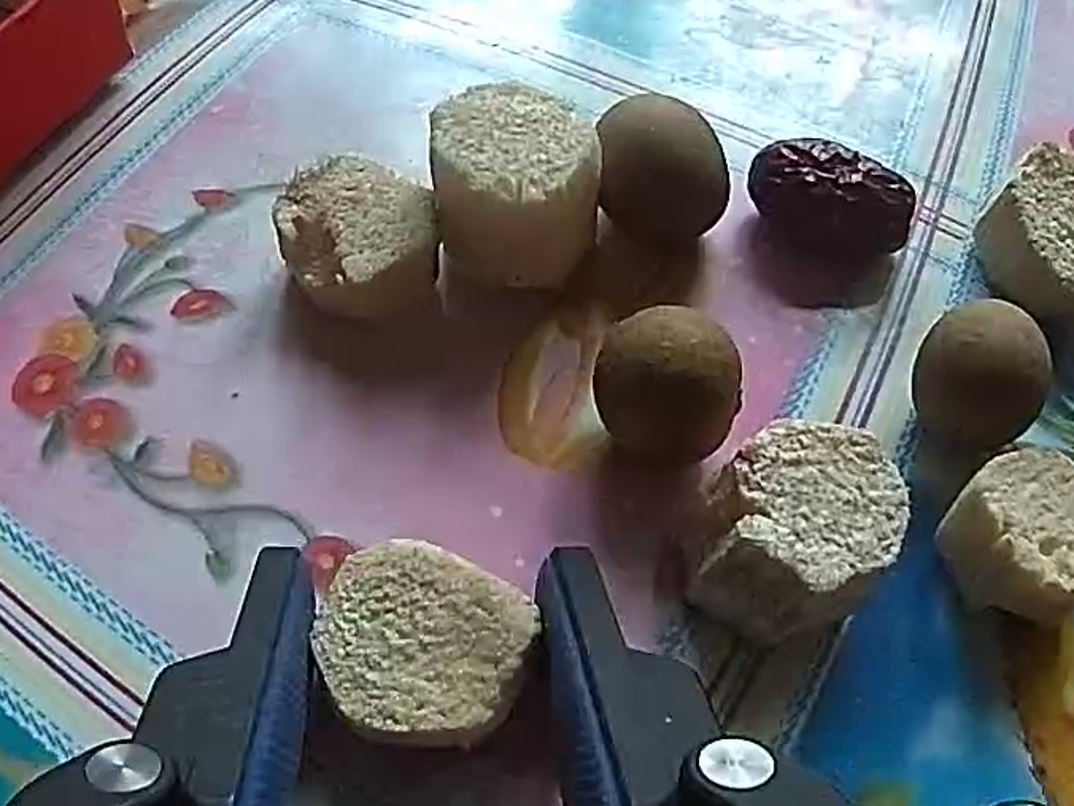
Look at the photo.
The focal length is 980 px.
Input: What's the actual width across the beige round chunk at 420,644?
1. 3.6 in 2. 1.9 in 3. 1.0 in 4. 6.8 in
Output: 3. 1.0 in
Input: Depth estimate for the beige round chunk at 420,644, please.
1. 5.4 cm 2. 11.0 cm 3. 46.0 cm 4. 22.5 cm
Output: 2. 11.0 cm
